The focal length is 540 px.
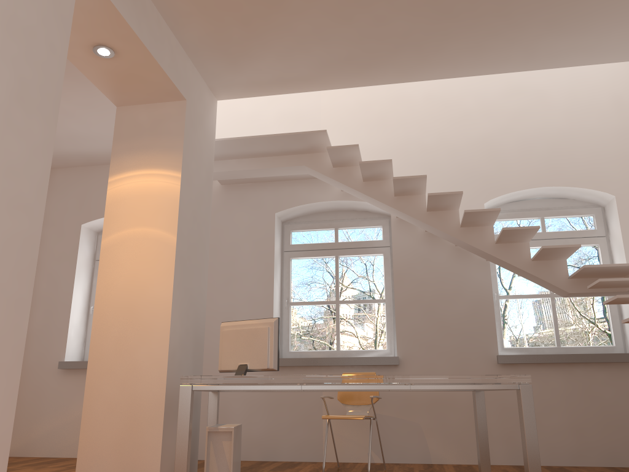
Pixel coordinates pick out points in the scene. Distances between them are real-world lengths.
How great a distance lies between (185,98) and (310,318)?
425 cm

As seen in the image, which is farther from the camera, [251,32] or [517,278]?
[517,278]

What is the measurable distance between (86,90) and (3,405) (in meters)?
3.59

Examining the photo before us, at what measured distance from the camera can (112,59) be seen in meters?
4.00

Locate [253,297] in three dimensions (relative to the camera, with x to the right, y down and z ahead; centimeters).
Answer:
(-66, 68, 596)

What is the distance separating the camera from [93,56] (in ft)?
13.0

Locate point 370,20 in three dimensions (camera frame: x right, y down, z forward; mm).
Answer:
(428, -1657, 4191)

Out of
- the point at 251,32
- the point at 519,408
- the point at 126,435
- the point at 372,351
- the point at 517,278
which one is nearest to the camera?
the point at 519,408

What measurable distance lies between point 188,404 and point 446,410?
2.88 m

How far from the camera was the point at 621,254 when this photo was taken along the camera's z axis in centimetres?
551

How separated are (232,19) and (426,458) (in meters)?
4.28

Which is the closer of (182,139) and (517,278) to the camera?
(182,139)

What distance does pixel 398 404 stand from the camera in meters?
5.40

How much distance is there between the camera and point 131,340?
4.03m

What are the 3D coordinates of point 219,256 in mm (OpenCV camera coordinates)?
(-1075, 233, 6173)

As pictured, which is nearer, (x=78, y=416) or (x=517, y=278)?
(x=78, y=416)

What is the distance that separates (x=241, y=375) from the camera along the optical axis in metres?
3.83

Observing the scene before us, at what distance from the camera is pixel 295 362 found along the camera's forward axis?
561 cm

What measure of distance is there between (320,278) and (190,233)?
3823mm

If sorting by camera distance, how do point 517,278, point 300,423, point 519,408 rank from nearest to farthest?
point 519,408 → point 300,423 → point 517,278

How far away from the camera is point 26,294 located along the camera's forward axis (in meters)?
2.51

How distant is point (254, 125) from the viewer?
6572mm

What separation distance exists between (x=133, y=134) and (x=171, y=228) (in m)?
0.93
